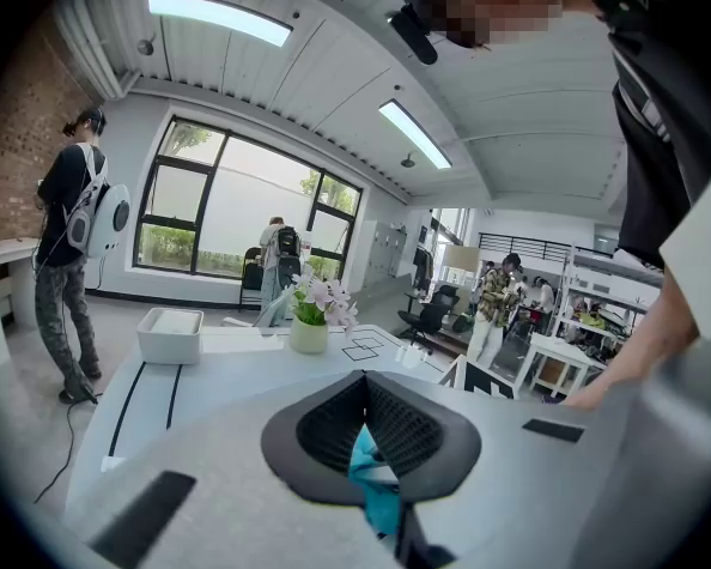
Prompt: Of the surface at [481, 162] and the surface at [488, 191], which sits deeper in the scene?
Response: surface at [488, 191]

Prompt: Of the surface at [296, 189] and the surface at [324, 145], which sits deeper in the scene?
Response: surface at [296, 189]

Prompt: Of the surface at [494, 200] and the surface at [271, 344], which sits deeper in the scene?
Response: surface at [494, 200]

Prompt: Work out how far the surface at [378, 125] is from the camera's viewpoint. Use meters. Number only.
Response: 1.89

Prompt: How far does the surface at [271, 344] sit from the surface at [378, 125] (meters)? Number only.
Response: 2.73

